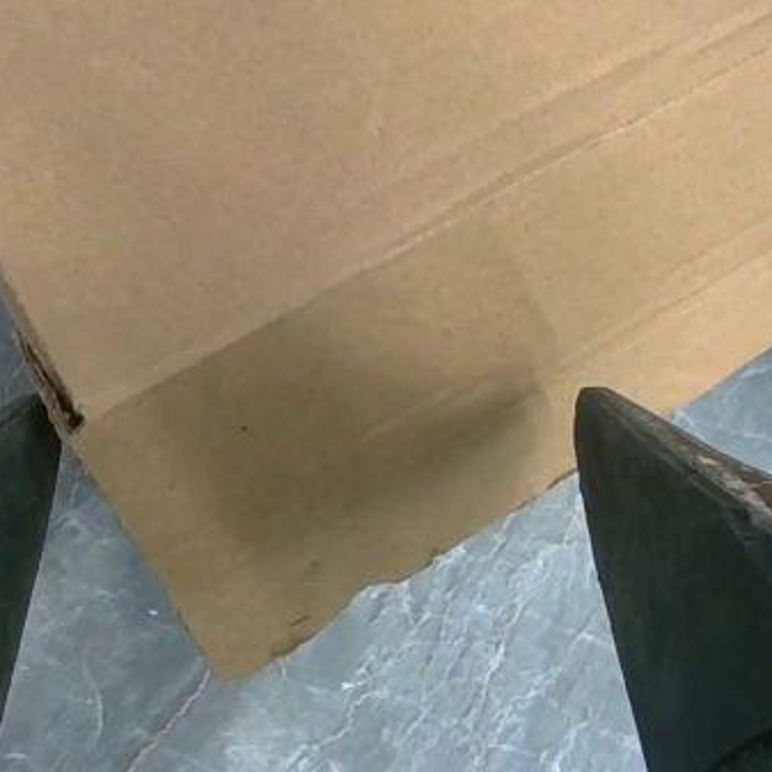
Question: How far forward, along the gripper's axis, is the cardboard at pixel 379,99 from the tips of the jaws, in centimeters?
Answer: 3

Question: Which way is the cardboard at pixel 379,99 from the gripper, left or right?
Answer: right

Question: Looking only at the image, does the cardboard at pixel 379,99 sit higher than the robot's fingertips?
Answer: yes

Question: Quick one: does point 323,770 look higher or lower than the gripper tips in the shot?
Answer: lower

